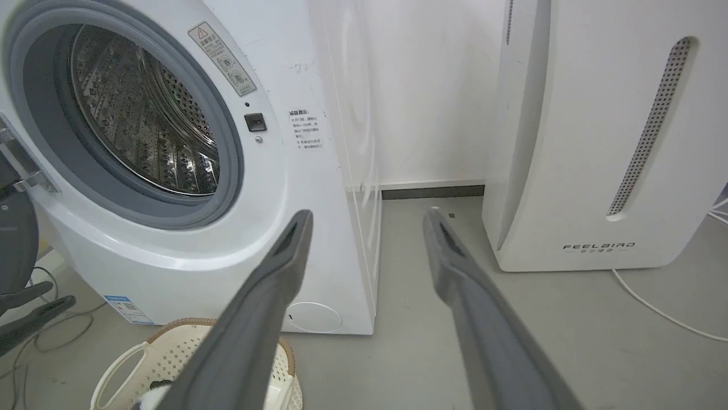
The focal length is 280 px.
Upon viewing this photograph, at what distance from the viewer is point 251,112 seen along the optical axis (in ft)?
1.11

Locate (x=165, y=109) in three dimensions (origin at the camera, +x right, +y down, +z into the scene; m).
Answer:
(-0.417, -0.201, 0.579)

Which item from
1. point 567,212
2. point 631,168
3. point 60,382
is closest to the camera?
point 631,168

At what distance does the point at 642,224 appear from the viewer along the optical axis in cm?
53.8

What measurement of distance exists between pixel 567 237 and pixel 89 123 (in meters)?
0.95

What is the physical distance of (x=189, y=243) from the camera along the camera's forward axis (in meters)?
0.49

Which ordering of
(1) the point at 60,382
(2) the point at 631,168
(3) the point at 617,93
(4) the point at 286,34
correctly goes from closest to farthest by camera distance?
1. (4) the point at 286,34
2. (3) the point at 617,93
3. (2) the point at 631,168
4. (1) the point at 60,382

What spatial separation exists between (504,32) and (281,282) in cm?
63.1

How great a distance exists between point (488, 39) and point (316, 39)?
1.993 ft

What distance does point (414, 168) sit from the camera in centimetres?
92.9

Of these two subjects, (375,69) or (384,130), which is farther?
(384,130)

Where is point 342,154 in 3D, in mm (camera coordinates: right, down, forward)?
(-26, -65, 366)

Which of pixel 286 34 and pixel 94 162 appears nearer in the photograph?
pixel 286 34

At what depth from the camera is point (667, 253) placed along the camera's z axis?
579 mm

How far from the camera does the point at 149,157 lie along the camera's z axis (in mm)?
578

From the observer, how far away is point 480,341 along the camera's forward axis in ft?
0.22

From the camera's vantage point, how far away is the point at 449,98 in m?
0.78

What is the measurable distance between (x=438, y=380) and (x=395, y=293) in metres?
0.21

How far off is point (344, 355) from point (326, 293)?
0.580 feet

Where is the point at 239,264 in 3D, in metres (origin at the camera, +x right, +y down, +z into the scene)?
(-0.211, 0.103, 0.478)

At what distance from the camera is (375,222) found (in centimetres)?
71.8

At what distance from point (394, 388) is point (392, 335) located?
10.7 centimetres

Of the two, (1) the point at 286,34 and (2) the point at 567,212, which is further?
(2) the point at 567,212
